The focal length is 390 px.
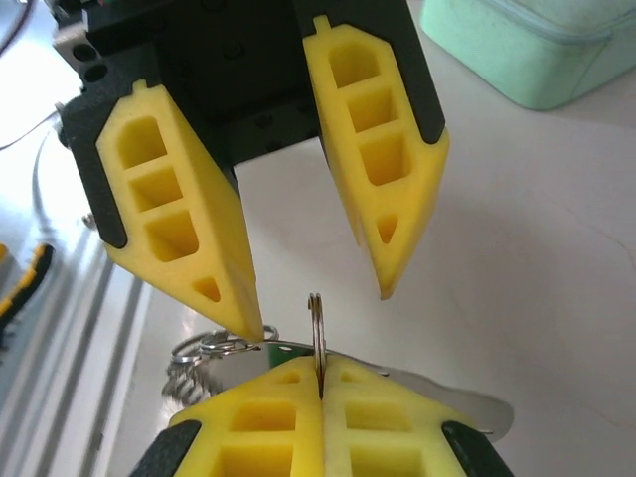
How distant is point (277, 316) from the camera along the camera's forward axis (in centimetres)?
31.1

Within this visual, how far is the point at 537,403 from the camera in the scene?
27.5cm

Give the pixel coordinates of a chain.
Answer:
[199, 358]

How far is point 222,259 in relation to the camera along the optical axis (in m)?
0.09

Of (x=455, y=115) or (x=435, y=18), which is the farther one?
(x=435, y=18)

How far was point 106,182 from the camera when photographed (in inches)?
3.59

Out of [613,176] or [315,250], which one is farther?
[613,176]

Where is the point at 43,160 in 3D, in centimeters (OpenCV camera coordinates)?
(-28.1, -8.0, 39.9)

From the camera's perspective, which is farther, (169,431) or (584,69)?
(584,69)

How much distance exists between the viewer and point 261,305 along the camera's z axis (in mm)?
315

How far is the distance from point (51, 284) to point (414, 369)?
0.30 m

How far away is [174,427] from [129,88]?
0.255 feet

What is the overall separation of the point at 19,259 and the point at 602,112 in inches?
23.82

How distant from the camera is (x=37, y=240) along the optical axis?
34.8 centimetres

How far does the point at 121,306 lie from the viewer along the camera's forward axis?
31.7 cm

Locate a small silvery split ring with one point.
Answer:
(316, 323)

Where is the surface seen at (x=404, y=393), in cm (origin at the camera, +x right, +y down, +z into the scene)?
(1.7, 2.9, 7.3)

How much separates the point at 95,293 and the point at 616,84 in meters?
0.59

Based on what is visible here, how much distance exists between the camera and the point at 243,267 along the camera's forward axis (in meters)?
0.11
